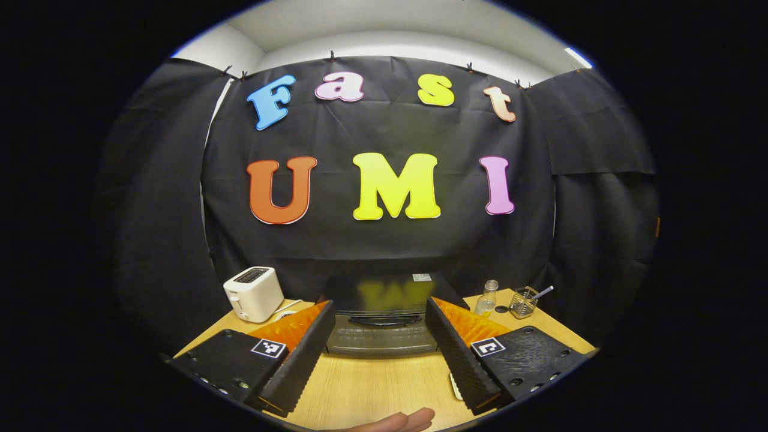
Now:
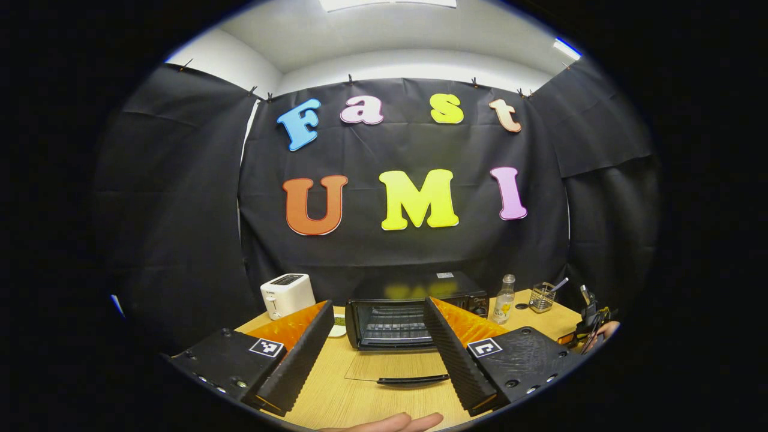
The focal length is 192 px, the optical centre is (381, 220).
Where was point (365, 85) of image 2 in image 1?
[348, 62]
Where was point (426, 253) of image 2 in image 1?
[403, 247]
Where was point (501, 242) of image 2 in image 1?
[484, 238]
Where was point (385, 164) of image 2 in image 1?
[361, 145]
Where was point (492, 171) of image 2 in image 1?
[481, 160]
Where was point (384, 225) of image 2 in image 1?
[356, 214]
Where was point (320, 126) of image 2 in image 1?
[292, 103]
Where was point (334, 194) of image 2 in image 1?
[301, 178]
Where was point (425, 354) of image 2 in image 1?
[399, 364]
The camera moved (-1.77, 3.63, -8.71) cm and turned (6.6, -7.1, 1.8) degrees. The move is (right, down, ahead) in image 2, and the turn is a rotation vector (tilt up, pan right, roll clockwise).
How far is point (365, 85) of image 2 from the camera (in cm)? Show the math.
In image 1: (348, 62)
Lens distortion: too large to triangulate
Depth by eye ≈ 83.1 cm
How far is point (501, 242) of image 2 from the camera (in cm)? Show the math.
In image 1: (484, 238)
Lens distortion: too large to triangulate
Depth by eye ≈ 74.3 cm
